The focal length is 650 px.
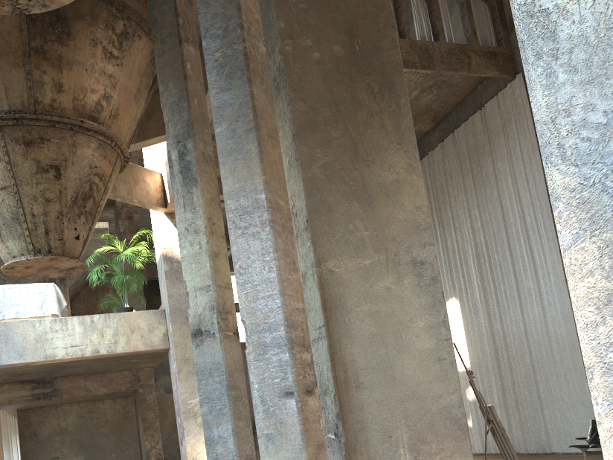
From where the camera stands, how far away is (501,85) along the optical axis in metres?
16.4

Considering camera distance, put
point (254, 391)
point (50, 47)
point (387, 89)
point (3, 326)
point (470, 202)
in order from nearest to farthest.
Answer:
point (254, 391) < point (387, 89) < point (50, 47) < point (3, 326) < point (470, 202)

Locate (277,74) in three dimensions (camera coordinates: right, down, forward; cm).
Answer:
(-23, -125, 563)

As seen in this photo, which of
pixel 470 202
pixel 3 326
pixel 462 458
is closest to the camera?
pixel 462 458

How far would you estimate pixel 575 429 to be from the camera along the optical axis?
44.7ft

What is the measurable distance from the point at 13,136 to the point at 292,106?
2929 millimetres

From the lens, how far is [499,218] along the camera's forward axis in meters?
16.2

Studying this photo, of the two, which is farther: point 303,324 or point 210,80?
point 210,80

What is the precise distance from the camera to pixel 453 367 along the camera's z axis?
16.8 feet

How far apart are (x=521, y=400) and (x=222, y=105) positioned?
43.3 feet

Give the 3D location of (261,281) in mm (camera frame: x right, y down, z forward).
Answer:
(-282, 324, 4107)

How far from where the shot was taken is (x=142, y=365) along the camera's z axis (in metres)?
17.5

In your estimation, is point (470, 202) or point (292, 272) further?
point (470, 202)

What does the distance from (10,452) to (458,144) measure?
16776 millimetres

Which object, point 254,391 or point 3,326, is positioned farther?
point 3,326

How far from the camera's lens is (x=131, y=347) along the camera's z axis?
11380mm

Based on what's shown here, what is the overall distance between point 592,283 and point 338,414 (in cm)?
349

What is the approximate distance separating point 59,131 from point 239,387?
123 inches

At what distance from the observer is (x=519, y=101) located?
1551cm

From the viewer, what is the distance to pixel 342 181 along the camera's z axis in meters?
5.33

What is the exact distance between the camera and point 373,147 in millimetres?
5526

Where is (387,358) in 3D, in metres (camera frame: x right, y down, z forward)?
(0.63, 0.98, 4.96)

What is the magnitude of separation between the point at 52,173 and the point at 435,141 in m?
14.1
